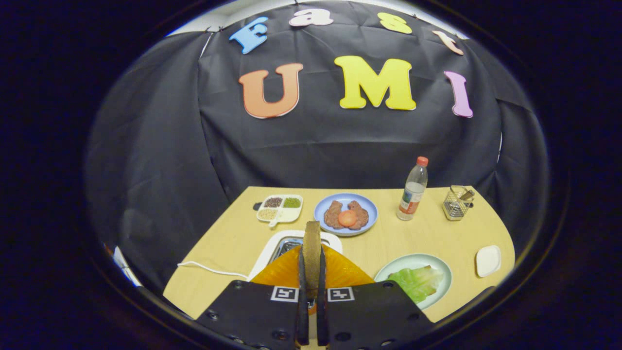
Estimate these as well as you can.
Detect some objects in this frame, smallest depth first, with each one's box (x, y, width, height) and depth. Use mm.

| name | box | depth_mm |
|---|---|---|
| small white dish | [247, 230, 96, 51] | 227 |
| clear plastic bottle | [397, 157, 31, 64] | 380 |
| red tomato slice | [338, 210, 19, 17] | 464 |
| brown meat patty | [348, 201, 21, 29] | 481 |
| brown meat patty | [324, 200, 20, 29] | 492 |
| yellow letter | [334, 56, 82, 54] | 497 |
| white divided tray | [257, 194, 46, 33] | 515 |
| blue plate | [314, 193, 64, 43] | 578 |

